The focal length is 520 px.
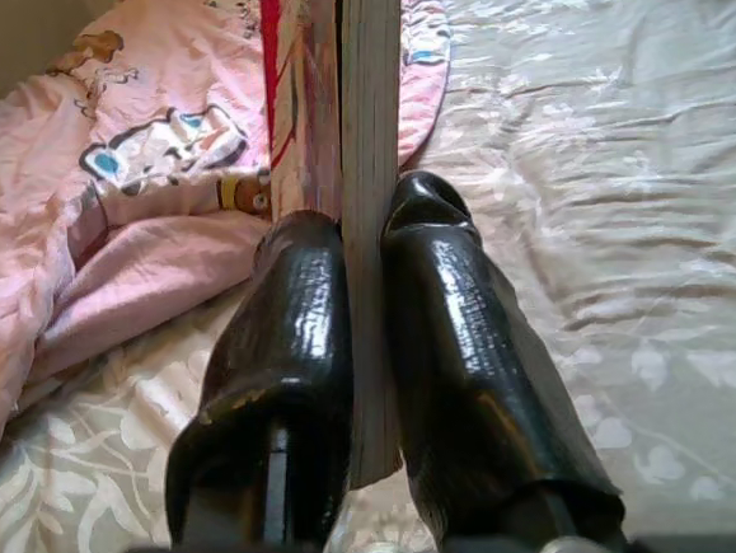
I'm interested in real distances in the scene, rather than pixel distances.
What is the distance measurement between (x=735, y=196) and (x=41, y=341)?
22.71 inches

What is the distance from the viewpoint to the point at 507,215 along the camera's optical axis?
1.555 feet

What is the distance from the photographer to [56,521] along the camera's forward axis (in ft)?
1.06

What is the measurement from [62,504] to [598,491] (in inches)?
14.71

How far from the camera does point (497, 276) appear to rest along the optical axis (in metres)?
0.07

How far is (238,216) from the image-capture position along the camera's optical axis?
0.44m

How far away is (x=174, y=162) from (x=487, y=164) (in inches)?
13.63

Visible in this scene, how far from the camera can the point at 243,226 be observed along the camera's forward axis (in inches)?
17.39

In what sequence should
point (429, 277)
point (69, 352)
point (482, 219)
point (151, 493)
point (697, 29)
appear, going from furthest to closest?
point (697, 29), point (482, 219), point (69, 352), point (151, 493), point (429, 277)

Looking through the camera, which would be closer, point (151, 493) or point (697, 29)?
point (151, 493)

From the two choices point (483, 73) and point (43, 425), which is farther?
point (483, 73)

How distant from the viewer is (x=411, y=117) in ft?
1.93

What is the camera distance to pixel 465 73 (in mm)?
668

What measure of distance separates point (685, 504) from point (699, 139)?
372 mm

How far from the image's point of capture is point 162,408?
0.37m

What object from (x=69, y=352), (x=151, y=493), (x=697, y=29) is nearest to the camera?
(x=151, y=493)

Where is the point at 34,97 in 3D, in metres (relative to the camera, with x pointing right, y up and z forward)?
(-0.520, 0.280, 0.777)

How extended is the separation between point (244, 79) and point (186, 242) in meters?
0.37

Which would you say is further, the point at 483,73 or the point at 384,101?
the point at 483,73

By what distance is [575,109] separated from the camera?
22.72 inches

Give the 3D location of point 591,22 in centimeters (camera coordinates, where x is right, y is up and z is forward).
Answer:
(30.6, 34.9, 71.3)

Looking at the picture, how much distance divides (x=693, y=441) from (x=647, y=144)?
0.32m

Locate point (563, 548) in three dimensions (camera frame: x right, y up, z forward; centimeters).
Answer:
(2.3, -3.2, 6.1)
